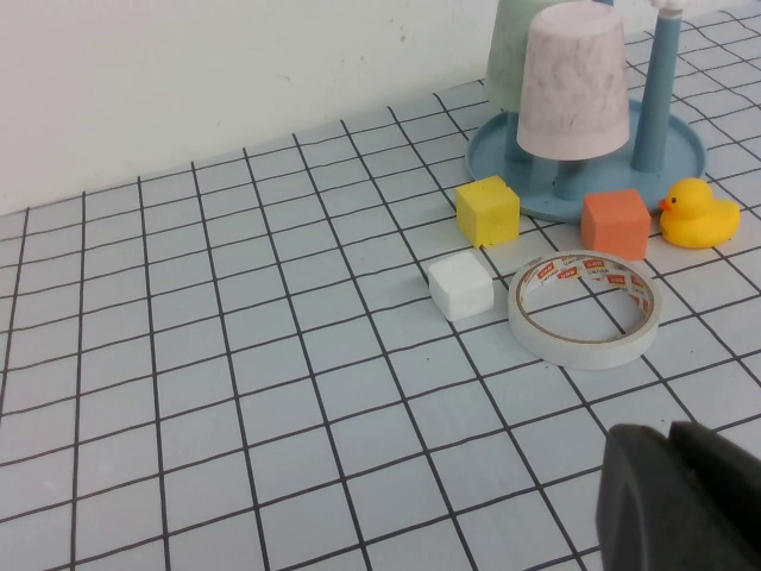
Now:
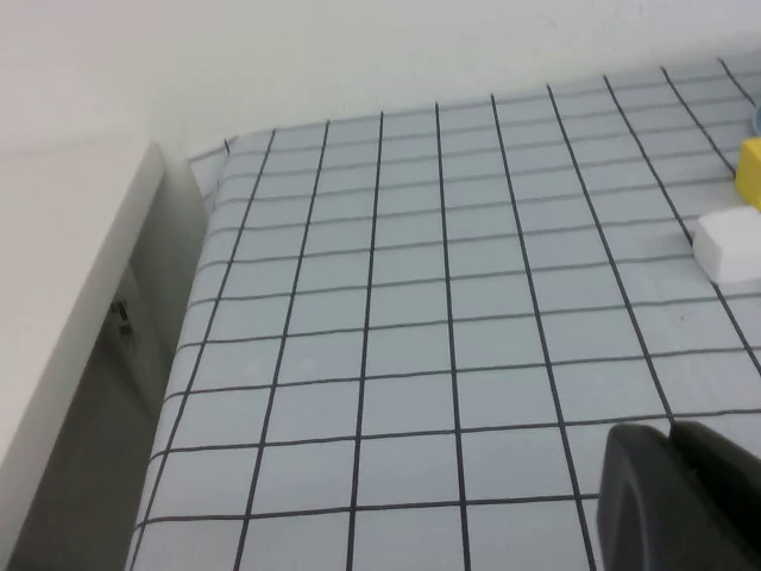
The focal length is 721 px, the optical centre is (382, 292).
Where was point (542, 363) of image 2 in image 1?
[322, 423]
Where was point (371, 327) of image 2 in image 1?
[162, 418]
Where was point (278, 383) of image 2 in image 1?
[78, 496]
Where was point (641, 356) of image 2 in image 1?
[400, 400]
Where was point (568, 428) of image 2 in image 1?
[349, 482]
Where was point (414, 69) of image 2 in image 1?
[163, 134]
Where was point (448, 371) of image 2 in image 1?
[241, 448]
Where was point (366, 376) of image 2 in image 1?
[165, 470]
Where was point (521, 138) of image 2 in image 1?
[277, 194]
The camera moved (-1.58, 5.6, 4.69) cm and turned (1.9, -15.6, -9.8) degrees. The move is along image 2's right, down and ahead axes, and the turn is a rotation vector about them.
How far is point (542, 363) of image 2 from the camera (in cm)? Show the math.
Same point in image 1: (322, 423)
Lens distortion: small
Corrected for the turn = (322, 423) rotated by (-1.9, 15.6, 9.8) degrees = (495, 454)
Shift in y = 454 - 363 = 91 px
Pixels from centre = 454 - 292 = 162 px
Depth = (focal length * move down - pixels from centre * move ahead) / shift = (721 * 5.6 - 162 * 4.69) / 91 = (4037.6 - 759.78) / 91 = 3277.82 / 91 = 36.0 cm
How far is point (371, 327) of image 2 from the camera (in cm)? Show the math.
Same point in image 1: (162, 418)
Lens distortion: small
Corrected for the turn = (162, 418) rotated by (-1.9, 15.6, 9.8) degrees = (344, 415)
Shift in y = 415 - 327 = 88 px
Pixels from centre = 415 - 292 = 123 px
Depth = (focal length * move down - pixels from centre * move ahead) / shift = (721 * 5.6 - 123 * 4.69) / 88 = (4037.6 - 576.87) / 88 = 3460.73 / 88 = 39.3 cm
